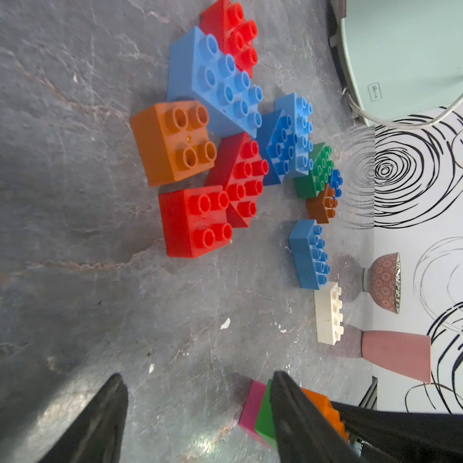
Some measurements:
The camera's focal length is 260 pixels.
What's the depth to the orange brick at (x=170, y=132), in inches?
4.5 in
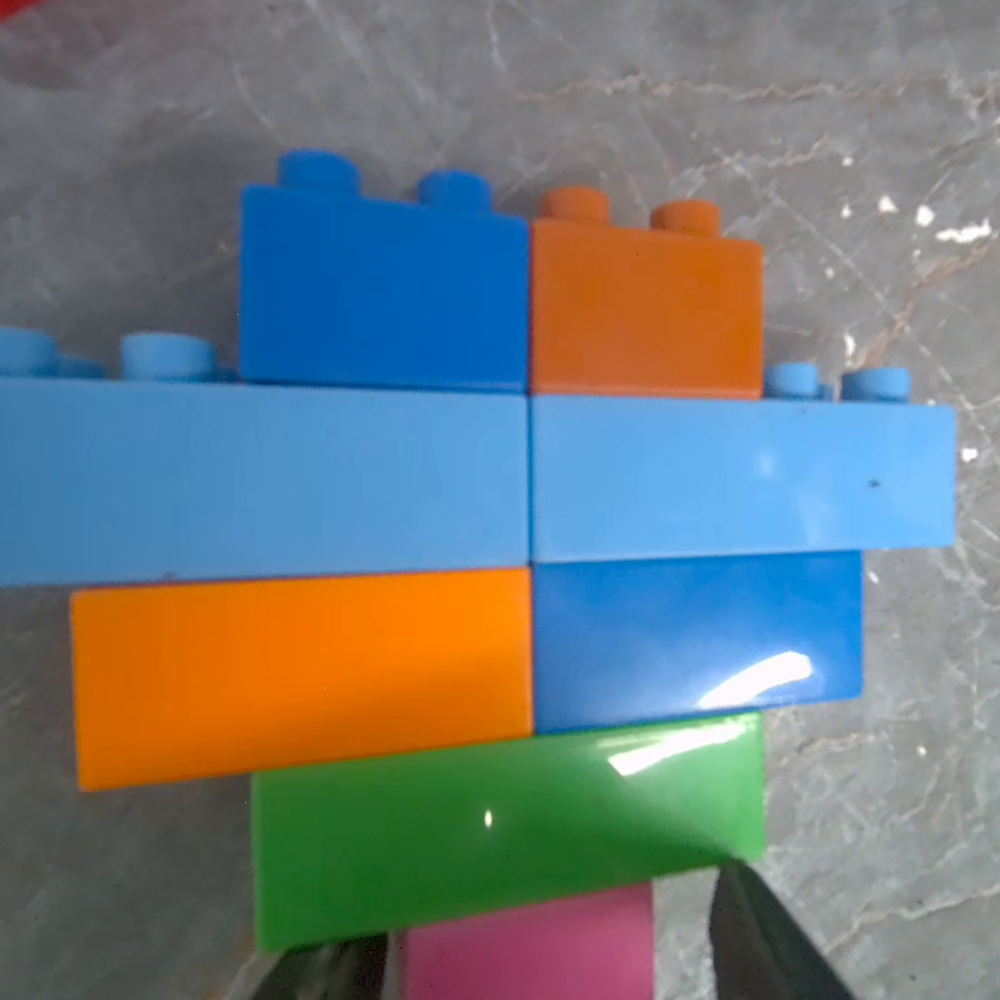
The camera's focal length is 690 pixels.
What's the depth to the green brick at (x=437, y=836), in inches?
3.1 in
